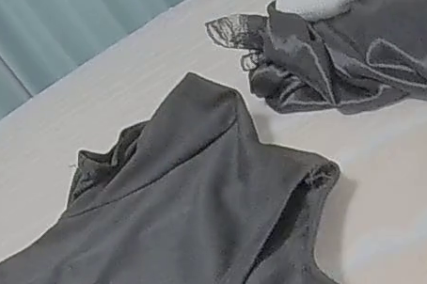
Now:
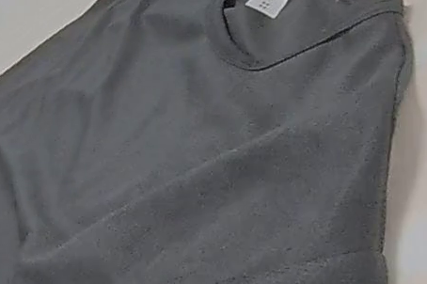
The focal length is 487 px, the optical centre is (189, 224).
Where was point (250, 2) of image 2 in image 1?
out of view
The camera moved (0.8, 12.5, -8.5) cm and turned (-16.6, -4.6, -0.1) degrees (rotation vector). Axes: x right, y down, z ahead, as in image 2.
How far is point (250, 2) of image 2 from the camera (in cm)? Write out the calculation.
Same point in image 1: out of view, so can't triangulate
Depth by eye ~ 26.7 cm
